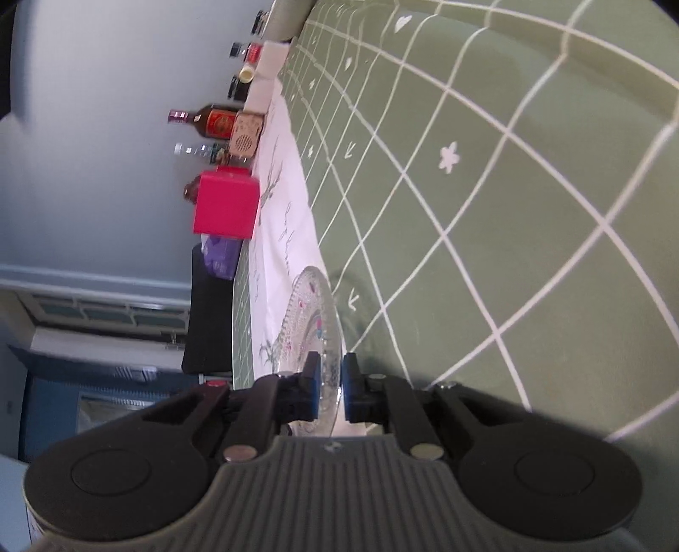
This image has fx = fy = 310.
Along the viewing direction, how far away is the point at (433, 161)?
Approximately 12.9 cm
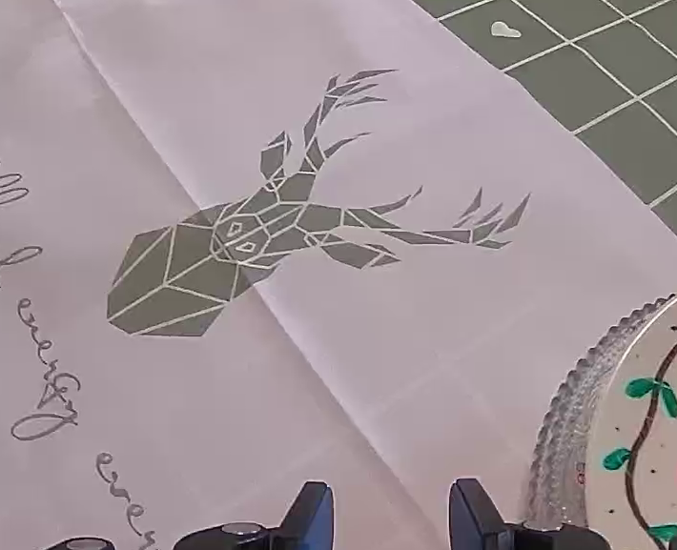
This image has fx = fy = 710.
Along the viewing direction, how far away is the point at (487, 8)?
Approximately 34.5 cm
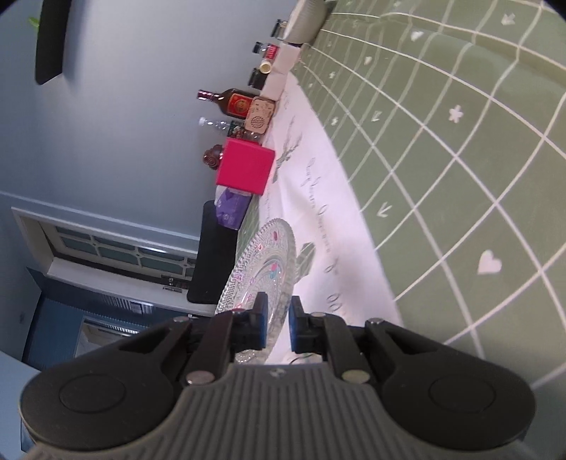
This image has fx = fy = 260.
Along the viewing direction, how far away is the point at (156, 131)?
Approximately 86.9 cm
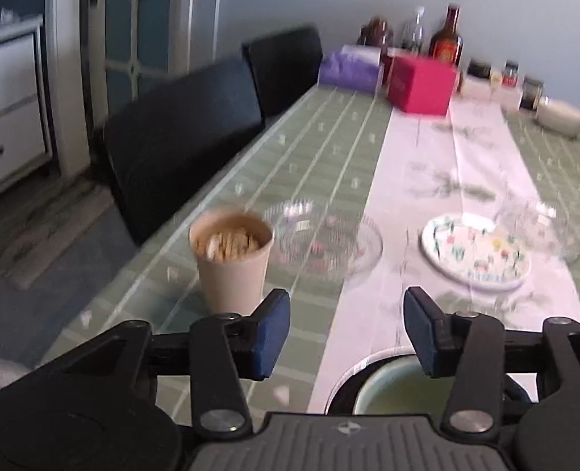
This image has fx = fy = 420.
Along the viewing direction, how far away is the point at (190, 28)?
Approximately 134.1 cm
